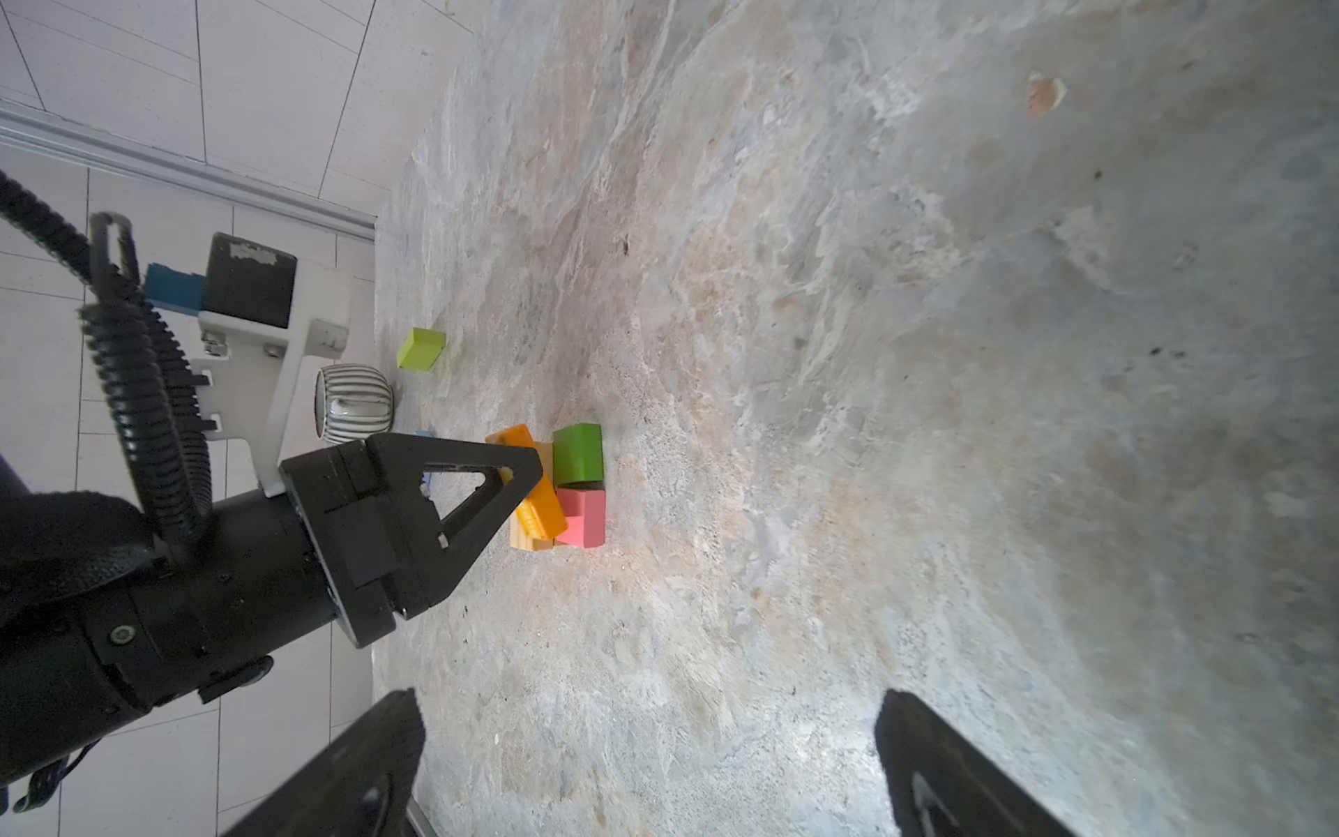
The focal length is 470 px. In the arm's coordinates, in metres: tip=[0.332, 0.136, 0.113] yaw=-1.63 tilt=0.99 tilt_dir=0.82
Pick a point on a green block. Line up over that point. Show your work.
Green block: pixel (579, 457)
Spot straight below the gripper: (862, 629)
Offset right in the image ≈ -0.146 m
Offset up in the image ≈ 0.063 m
Image right, in the arm's axes = (cos(yaw), sin(yaw)) = (cos(-1.63), sin(-1.63)) = (-0.059, -0.998)
Image up, in the arm's axes = (-sin(yaw), cos(yaw)) = (0.998, -0.059)
Move = offset right · image right + offset up · image up = -0.146 · (-0.059, -0.998) + 0.063 · (0.998, -0.059) = (0.071, 0.142) m
Target = tip + move = (0.332, 0.136) + (0.071, 0.142) = (0.403, 0.278) m
Distance to move = √(0.071² + 0.142²) = 0.159 m
Lined up already (within 0.02 m)? 0.159 ≥ 0.02, so no
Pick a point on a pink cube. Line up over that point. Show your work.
Pink cube: pixel (583, 503)
Spot straight below the gripper: (862, 629)
Offset right in the image ≈ -0.144 m
Offset up in the image ≈ 0.040 m
Image right, in the arm's axes = (cos(yaw), sin(yaw)) = (cos(-1.63), sin(-1.63)) = (-0.059, -0.998)
Image up, in the arm's axes = (-sin(yaw), cos(yaw)) = (0.998, -0.059)
Move = offset right · image right + offset up · image up = -0.144 · (-0.059, -0.998) + 0.040 · (0.998, -0.059) = (0.048, 0.141) m
Target = tip + move = (0.332, 0.136) + (0.048, 0.141) = (0.380, 0.277) m
Distance to move = √(0.048² + 0.141²) = 0.149 m
Lined up already (within 0.02 m)? 0.149 ≥ 0.02, so no
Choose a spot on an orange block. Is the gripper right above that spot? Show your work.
Orange block: pixel (541, 518)
Spot straight below the gripper: (862, 629)
Offset right in the image ≈ -0.159 m
Offset up in the image ≈ 0.032 m
Image right, in the arm's axes = (cos(yaw), sin(yaw)) = (cos(-1.63), sin(-1.63)) = (-0.059, -0.998)
Image up, in the arm's axes = (-sin(yaw), cos(yaw)) = (0.998, -0.059)
Move = offset right · image right + offset up · image up = -0.159 · (-0.059, -0.998) + 0.032 · (0.998, -0.059) = (0.041, 0.157) m
Target = tip + move = (0.332, 0.136) + (0.041, 0.157) = (0.373, 0.293) m
Distance to move = √(0.041² + 0.157²) = 0.162 m
Lined up (within 0.02 m)? 0.162 ≥ 0.02, so no
